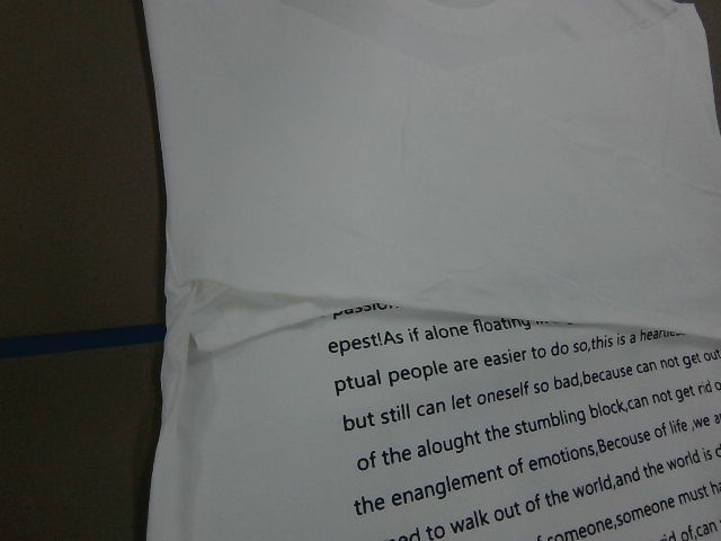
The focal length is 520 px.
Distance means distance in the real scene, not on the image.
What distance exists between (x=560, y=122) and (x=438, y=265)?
0.178 metres

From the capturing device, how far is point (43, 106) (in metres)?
0.301

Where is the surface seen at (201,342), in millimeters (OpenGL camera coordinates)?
(-88, -38, -287)

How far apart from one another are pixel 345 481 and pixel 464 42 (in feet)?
1.115

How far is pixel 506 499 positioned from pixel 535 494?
2.1 centimetres

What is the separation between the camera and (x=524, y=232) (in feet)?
1.253

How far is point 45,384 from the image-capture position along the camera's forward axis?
0.261 meters

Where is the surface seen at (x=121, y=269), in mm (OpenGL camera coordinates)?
(-132, 2, -288)

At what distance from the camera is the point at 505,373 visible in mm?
341

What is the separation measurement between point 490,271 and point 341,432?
0.494 feet

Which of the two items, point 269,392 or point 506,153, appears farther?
point 506,153

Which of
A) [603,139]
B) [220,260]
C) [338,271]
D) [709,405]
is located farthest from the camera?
[603,139]

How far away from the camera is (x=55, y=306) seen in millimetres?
273

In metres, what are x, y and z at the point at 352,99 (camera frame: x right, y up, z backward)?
(-0.006, 0.123, -0.370)

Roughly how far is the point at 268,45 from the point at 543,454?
0.326 meters

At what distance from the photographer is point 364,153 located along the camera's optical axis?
1.176 ft

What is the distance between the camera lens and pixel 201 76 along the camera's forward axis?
338mm

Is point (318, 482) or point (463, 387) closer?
point (318, 482)

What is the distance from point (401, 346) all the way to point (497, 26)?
0.289 m

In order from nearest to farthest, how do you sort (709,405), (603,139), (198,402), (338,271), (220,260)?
1. (198,402)
2. (220,260)
3. (338,271)
4. (709,405)
5. (603,139)

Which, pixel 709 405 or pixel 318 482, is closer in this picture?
pixel 318 482

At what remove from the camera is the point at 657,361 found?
38.3cm

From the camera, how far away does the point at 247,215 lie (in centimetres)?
31.8
